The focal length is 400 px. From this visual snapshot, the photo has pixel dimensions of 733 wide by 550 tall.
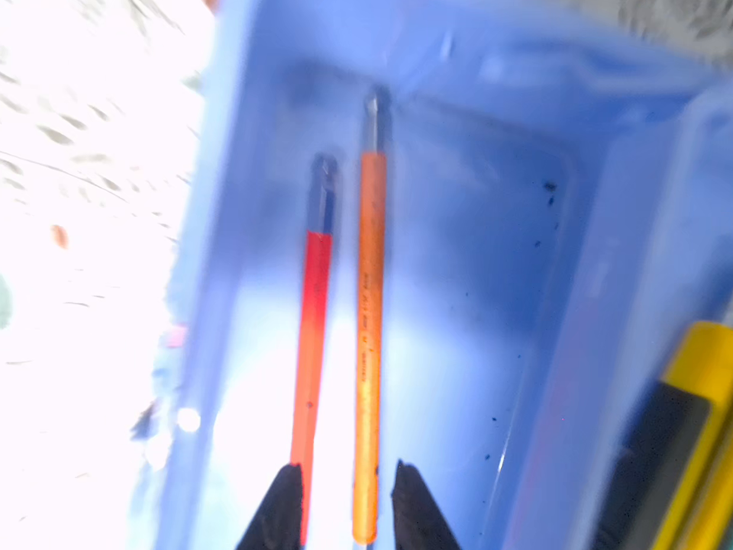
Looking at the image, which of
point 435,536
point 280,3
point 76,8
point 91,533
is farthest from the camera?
point 91,533

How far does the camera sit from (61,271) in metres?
0.15

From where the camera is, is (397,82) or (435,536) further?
(397,82)

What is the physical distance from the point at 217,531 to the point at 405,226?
0.15 m

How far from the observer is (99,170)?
5.82 inches

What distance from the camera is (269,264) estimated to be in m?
0.16

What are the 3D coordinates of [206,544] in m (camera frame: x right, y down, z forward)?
(-0.071, 0.110, 0.176)

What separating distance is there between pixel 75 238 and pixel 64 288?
0.02 metres

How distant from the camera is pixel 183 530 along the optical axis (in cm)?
17.3

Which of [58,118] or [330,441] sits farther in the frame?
[330,441]

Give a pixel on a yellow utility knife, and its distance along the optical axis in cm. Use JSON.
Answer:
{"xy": [706, 368], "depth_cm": 10.8}

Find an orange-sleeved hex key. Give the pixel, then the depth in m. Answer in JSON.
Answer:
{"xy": [368, 343], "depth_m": 0.171}

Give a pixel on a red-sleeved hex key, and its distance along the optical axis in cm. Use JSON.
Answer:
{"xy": [312, 343], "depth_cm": 16.8}

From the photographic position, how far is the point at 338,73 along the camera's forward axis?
6.01 inches

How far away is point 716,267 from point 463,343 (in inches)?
3.68

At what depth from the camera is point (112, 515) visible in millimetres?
169

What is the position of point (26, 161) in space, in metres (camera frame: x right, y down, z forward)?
(-0.128, -0.040, 0.143)

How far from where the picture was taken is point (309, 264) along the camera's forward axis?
16.1 cm

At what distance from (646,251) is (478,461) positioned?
0.14 metres

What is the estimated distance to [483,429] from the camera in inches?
7.62
